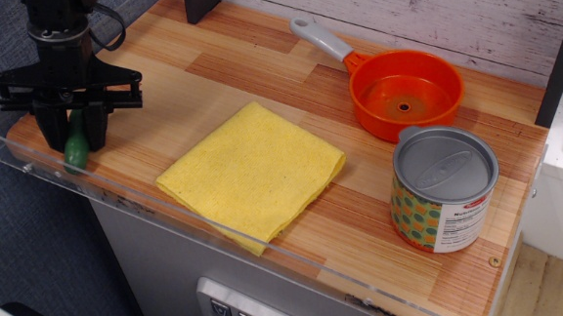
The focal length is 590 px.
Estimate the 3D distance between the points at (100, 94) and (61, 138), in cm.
5.7
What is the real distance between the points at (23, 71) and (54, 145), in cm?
6.2
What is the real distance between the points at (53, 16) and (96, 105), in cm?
7.7
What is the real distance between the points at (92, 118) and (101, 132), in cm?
1.5
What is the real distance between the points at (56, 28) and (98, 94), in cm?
6.4
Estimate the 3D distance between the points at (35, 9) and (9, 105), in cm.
9.1
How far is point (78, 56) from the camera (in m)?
0.41
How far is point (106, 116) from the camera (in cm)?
44.9
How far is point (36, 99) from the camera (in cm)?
43.4
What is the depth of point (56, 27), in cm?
39.5
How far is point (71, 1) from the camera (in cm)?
38.8
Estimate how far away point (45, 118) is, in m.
0.44
